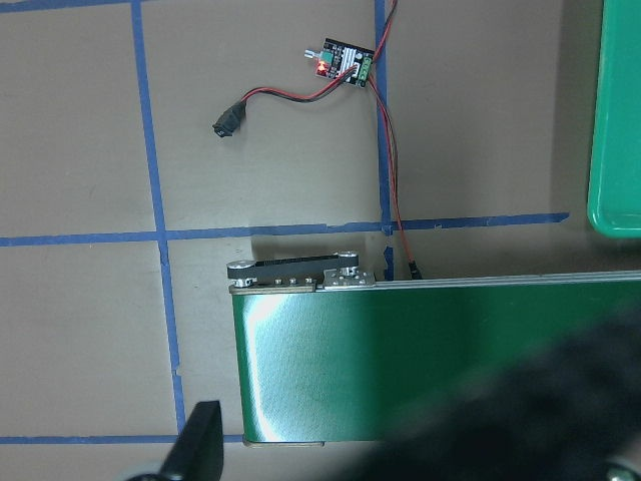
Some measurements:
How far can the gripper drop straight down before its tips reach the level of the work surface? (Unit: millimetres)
about 335 millimetres
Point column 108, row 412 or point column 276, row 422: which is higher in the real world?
point column 276, row 422
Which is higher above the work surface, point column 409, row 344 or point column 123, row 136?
point column 409, row 344
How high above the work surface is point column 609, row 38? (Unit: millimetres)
about 20 millimetres
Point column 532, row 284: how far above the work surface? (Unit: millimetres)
about 73 millimetres
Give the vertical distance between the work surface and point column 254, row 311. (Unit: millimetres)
about 73 millimetres
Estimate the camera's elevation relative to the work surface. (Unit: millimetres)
about 484 millimetres
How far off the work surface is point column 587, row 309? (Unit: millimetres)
about 73 millimetres
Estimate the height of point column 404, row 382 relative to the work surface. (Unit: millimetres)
about 74 millimetres
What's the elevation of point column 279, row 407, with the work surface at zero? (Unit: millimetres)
about 73 millimetres
